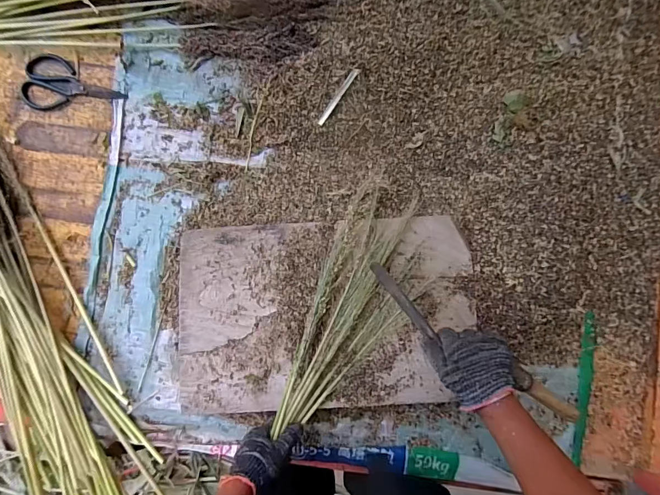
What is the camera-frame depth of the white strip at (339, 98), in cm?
67.7
